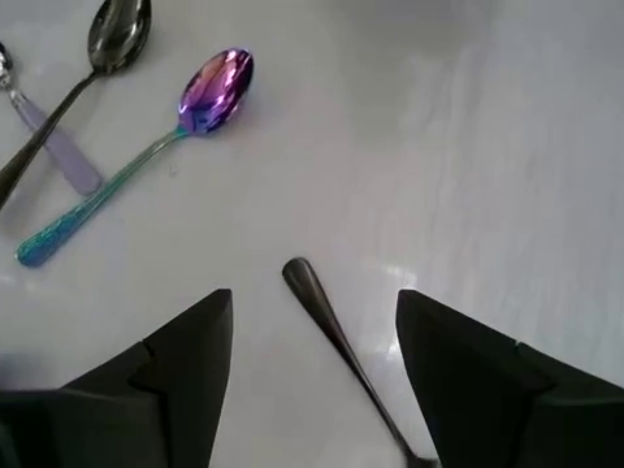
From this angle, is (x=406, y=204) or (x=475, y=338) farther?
(x=406, y=204)

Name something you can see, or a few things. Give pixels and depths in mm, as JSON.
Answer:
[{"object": "dark spoon", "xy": [343, 345], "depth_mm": 256}]

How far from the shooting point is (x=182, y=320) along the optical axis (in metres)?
0.083

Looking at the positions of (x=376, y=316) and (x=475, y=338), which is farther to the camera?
(x=376, y=316)

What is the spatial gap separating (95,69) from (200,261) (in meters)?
0.165

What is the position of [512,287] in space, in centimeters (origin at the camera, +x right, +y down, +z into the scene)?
(12.4, 3.4, 27.2)

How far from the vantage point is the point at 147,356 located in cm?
6.7

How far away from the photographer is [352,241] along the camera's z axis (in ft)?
0.904

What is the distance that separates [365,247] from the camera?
0.275m

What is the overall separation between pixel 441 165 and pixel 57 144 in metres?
0.266

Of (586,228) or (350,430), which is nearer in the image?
(350,430)

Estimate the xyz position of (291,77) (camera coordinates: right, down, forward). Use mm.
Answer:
(-15, -114, 308)

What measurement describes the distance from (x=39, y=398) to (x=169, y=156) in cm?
27.3

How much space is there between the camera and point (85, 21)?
1.032ft

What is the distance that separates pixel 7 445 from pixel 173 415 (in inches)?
1.24

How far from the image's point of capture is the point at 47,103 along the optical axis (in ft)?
0.965

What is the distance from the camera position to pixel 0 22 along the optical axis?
31.1cm

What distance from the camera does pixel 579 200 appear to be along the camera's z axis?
0.949 ft
